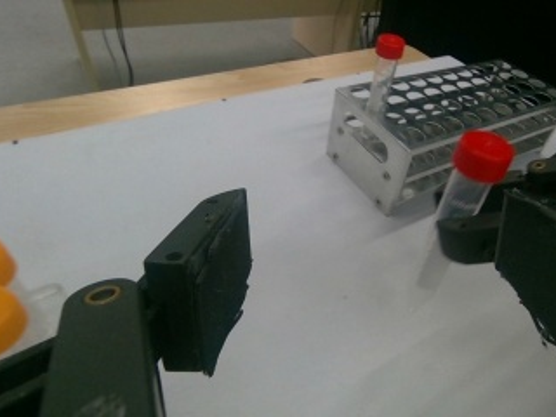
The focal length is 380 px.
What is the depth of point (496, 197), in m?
0.174
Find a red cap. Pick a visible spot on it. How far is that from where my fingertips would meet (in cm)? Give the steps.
Where the fingertips would meet: at (368, 215), depth ≈ 11.2 cm
Red cap: at (485, 152), depth ≈ 13.6 cm
Forward = object depth - fingertip depth = 13.6 - 11.2 = 2.4 cm
Right of the fingertips ≈ 4.5 cm
Down from the fingertips ≈ -2.2 cm
Distance = √(forward² + right² + down²) = √(2.4² + 4.5² + (-2.2)²) = 5.6 cm
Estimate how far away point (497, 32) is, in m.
1.158
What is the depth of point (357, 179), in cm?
35.8
